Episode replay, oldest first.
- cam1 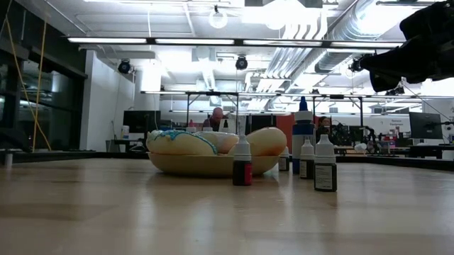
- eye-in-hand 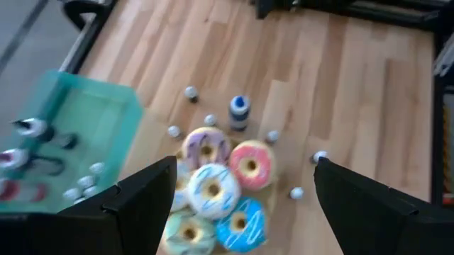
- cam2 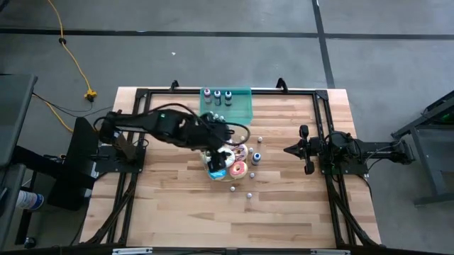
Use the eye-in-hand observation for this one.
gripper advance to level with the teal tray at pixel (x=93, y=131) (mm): 322
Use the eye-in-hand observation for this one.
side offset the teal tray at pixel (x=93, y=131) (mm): left 277
